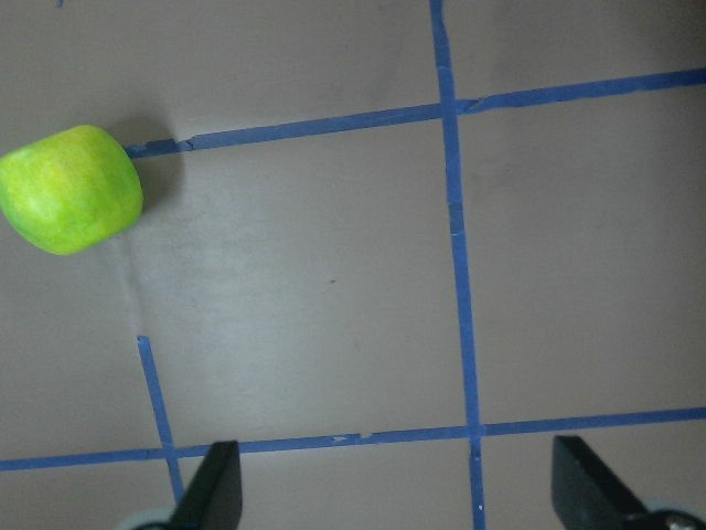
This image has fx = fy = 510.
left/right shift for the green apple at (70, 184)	Left by 17.9 centimetres
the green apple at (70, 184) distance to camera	29.9 centimetres
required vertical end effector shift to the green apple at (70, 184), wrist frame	Up by 8.8 centimetres
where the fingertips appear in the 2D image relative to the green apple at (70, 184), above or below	Below
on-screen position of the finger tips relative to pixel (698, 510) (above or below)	Above
